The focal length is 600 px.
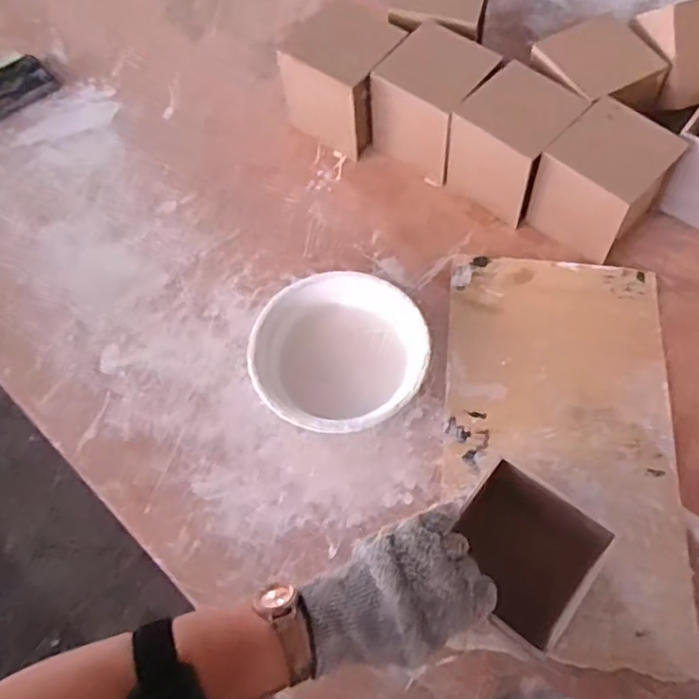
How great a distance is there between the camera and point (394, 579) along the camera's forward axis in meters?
0.373

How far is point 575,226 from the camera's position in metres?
0.652

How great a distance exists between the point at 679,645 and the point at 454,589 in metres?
0.262

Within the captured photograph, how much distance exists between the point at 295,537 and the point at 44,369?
0.322 m

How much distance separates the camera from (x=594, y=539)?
0.430 m

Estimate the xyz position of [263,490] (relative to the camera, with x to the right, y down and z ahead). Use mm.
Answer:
(-79, 139, 588)

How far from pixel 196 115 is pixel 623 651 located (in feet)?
2.611

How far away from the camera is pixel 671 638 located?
0.486 metres

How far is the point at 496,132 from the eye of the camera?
2.103 ft

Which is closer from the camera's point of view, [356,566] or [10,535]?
[356,566]

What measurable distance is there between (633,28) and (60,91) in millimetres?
736

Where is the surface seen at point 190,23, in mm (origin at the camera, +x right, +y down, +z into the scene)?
(-218, -459, 909)

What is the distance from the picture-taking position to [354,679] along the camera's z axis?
1.628ft

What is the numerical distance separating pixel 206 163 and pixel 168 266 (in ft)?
0.511

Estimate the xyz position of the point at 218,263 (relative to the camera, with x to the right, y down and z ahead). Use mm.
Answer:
(-145, -96, 719)

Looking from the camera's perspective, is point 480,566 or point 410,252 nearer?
point 480,566

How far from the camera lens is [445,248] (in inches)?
27.61

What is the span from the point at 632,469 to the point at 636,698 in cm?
19.7

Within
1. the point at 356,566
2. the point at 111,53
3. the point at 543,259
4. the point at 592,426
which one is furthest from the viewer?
the point at 111,53

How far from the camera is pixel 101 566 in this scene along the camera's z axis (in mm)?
1307

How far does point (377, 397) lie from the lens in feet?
1.985

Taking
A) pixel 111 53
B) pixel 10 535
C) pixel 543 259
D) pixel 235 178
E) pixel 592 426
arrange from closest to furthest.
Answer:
pixel 592 426
pixel 543 259
pixel 235 178
pixel 111 53
pixel 10 535

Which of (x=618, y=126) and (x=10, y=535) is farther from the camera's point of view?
(x=10, y=535)
